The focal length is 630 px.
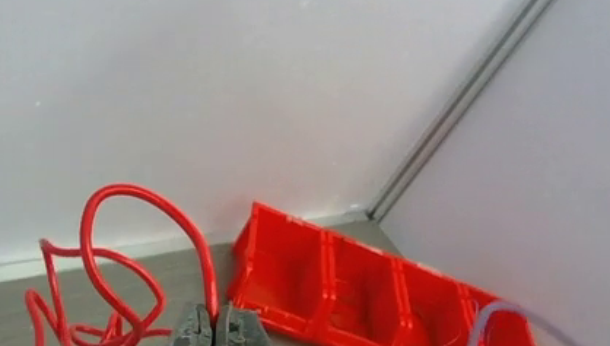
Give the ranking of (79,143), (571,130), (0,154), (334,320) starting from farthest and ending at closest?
(571,130)
(334,320)
(79,143)
(0,154)

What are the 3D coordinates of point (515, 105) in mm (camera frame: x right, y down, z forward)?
(327, -102, 1049)

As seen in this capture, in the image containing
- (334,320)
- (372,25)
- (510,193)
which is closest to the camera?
(372,25)

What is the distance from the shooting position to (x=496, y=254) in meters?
1.08

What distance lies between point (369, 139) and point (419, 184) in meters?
0.19

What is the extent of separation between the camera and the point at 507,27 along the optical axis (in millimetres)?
1037

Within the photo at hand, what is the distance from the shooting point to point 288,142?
2.998 ft

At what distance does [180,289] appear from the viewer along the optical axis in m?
0.84

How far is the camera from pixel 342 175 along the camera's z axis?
107.3 cm

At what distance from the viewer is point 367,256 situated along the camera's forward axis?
97.7 centimetres

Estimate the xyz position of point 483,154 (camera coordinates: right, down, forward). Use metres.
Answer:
(0.292, -0.028, 1.091)

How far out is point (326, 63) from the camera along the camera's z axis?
2.762 feet

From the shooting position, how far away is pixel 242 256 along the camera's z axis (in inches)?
35.03

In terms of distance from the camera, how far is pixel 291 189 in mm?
1008

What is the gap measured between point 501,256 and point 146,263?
58.7 cm

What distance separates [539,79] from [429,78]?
165 mm

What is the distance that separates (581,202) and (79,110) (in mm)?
735

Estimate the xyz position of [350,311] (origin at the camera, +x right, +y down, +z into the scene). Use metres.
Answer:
(0.068, 0.212, 0.959)

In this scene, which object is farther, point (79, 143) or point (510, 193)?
point (510, 193)

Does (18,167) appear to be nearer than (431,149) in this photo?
Yes

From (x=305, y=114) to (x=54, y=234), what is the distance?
0.37 meters

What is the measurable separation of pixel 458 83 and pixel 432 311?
0.37 meters

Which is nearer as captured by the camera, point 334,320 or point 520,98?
point 334,320
